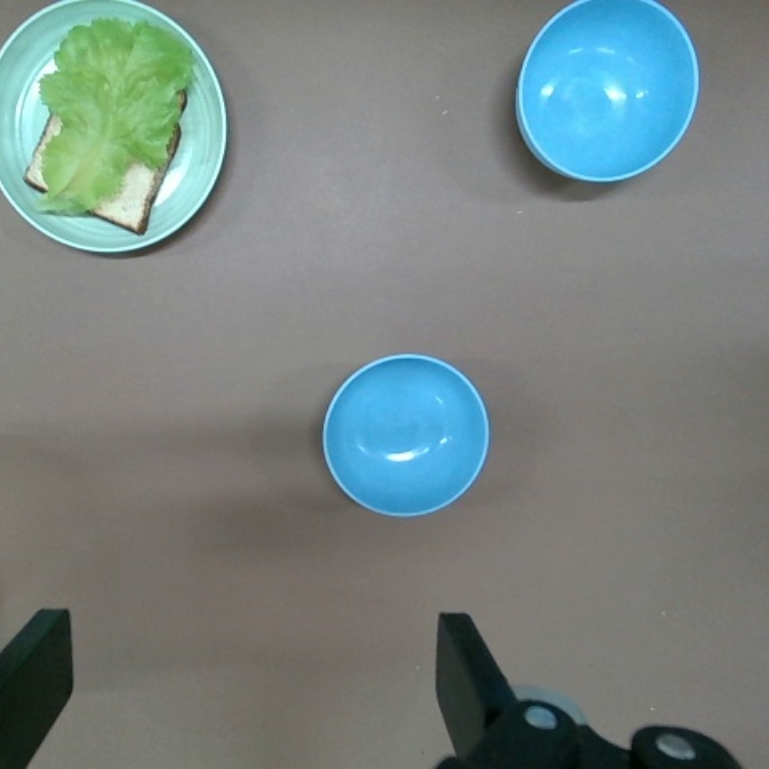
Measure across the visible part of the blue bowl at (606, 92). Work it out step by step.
Real span ≈ 13.2 cm
Edge pixels: (518, 91), (697, 91)
Apparent span = 697 − 518 = 179 px
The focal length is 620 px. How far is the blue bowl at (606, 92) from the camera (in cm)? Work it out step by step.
Distance from the camera = focal length × real span ÷ apparent span = 620 × 13.2 ÷ 179 = 45.7 cm
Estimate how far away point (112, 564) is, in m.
0.580
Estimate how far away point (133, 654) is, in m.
0.594
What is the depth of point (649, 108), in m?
0.492
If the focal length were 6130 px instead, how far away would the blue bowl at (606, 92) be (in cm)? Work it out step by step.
Distance from the camera = focal length × real span ÷ apparent span = 6130 × 13.2 ÷ 179 = 452.0 cm
